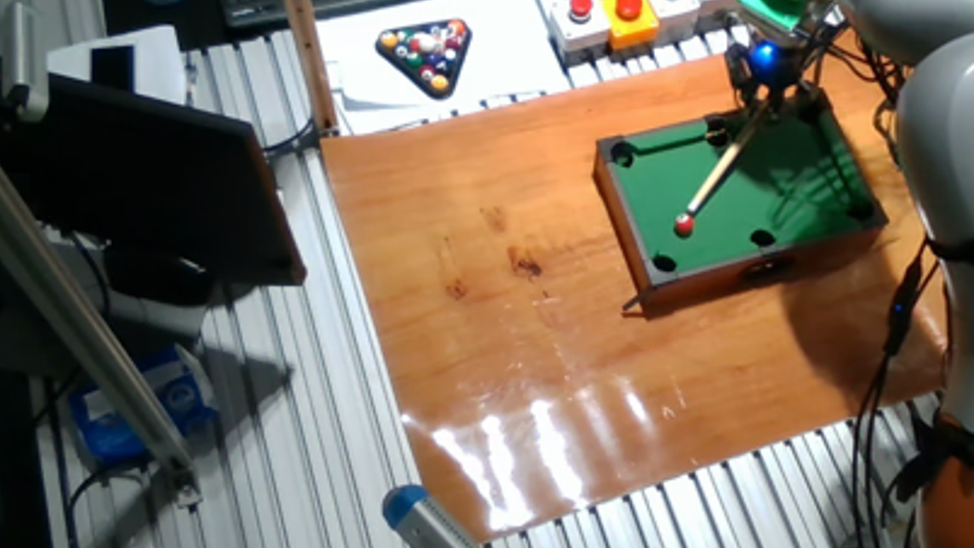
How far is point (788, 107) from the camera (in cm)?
145.2
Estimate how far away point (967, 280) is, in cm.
95.9
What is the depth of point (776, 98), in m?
1.448
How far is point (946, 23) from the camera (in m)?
1.018
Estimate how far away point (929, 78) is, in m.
0.920
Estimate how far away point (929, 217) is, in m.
0.960
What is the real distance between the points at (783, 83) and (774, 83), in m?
0.013
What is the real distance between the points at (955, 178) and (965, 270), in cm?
9.1
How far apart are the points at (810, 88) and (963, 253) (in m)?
0.530
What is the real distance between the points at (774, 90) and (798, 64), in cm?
5.9
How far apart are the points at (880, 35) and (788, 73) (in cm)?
36.5
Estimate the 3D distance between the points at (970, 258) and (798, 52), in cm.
51.2
